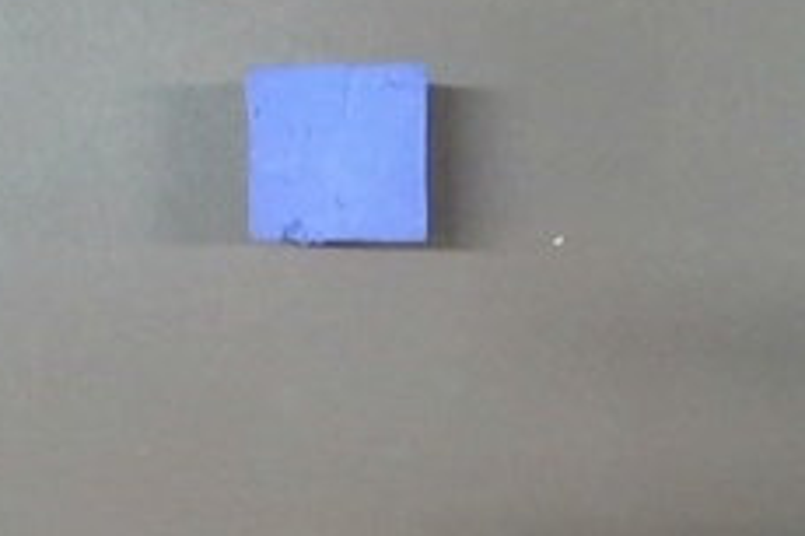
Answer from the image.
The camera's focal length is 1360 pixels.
Q1. Judging by the image, how wide do you think the block seen at (341, 131) is in centimeters?
A1. 6.0 cm.

Q2. how far away is the block seen at (341, 131) from the camera in this shot
In centimeters, please.
A2. 46.3 cm.

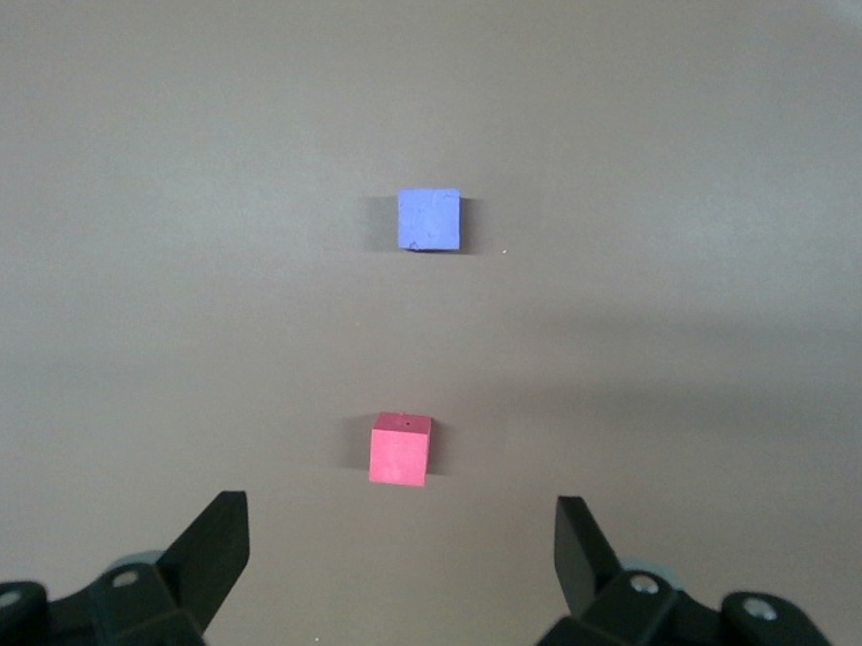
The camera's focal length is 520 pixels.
Q3. Judging by the image, how wide do you think the red-pink cube is in centimeters?
A3. 6.0 cm.

Q4. how far away is the block seen at (428, 211) from the camera in this shot
In centimeters, please.
A4. 52.1 cm.

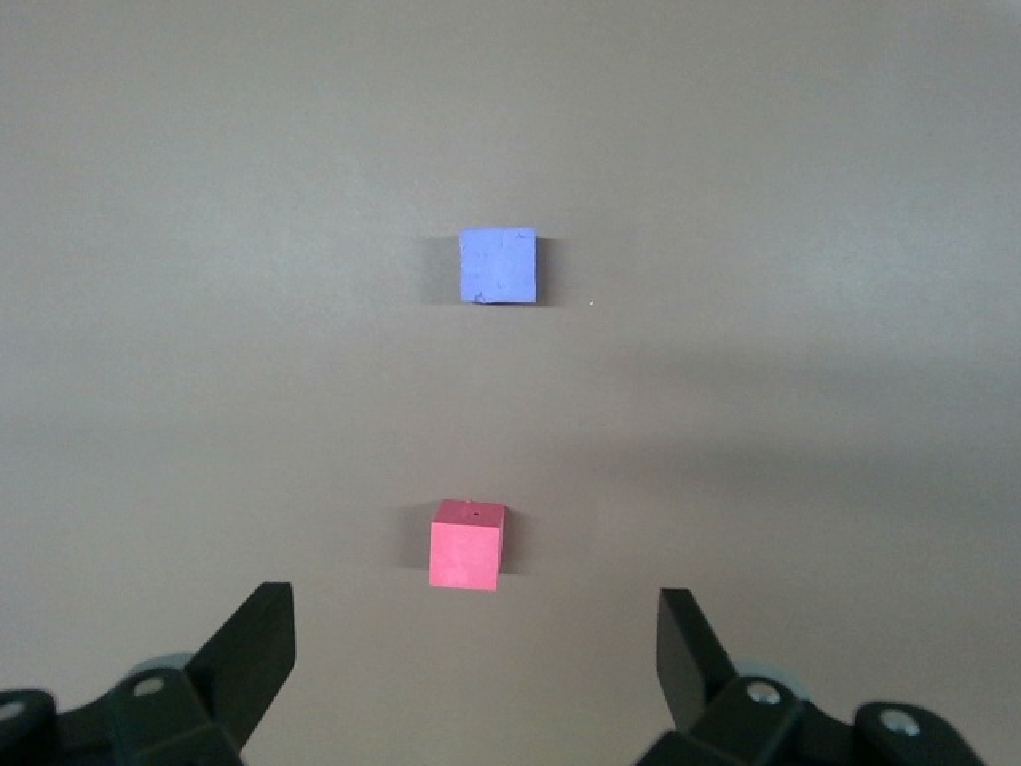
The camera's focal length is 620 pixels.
Q5. how far away is the block seen at (498, 256) from the camera in this shot
In centimeters, please.
A5. 50.2 cm.

